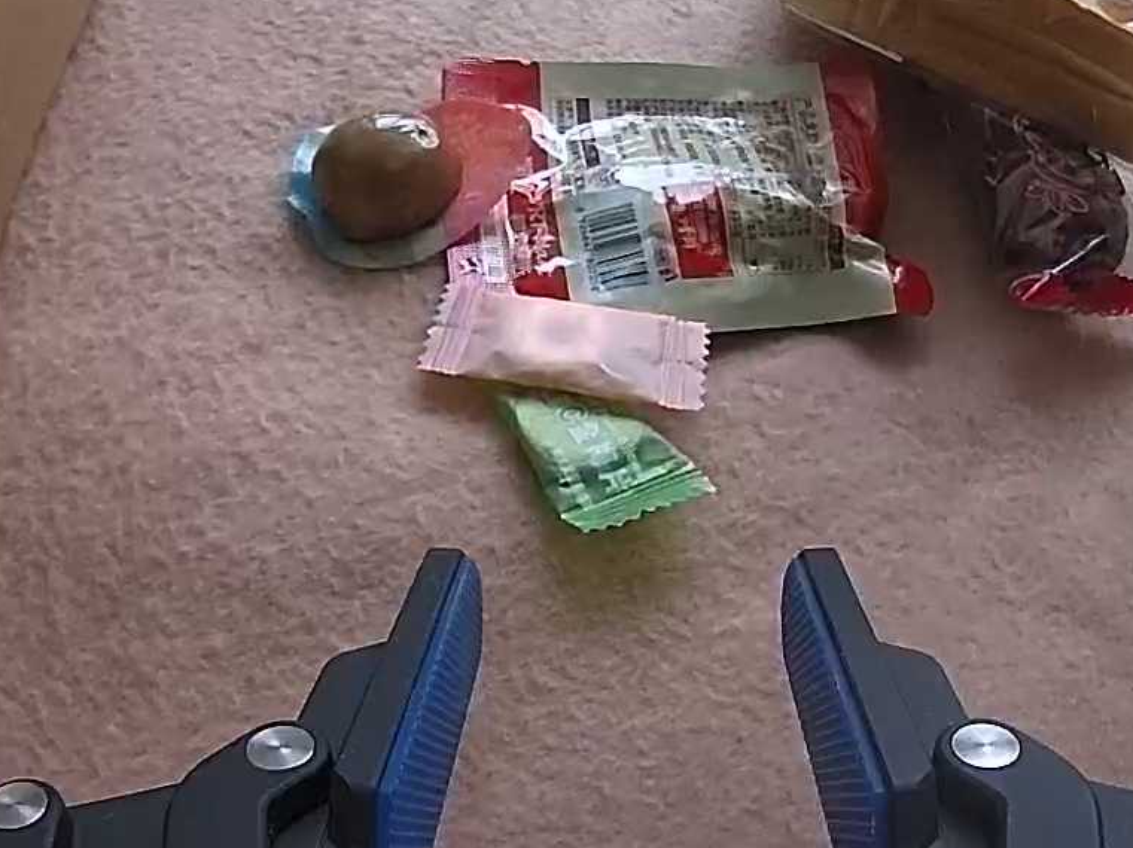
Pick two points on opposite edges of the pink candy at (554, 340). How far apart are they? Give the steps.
Real span ≈ 4.9 cm
Edge pixels: (435, 322), (703, 363)
Span in pixels = √((703 − 435)² + (363 − 322)²) = 271 px
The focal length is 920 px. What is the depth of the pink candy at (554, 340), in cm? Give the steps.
Distance = focal length × real span / span in pixels = 920 × 4.9 / 271 = 16.6 cm
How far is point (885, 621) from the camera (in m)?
0.15
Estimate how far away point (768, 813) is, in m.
0.13
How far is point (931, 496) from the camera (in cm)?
16.8
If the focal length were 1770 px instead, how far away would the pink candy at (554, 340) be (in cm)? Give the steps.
Distance = focal length × real span / span in pixels = 1770 × 4.9 / 271 = 32.0 cm
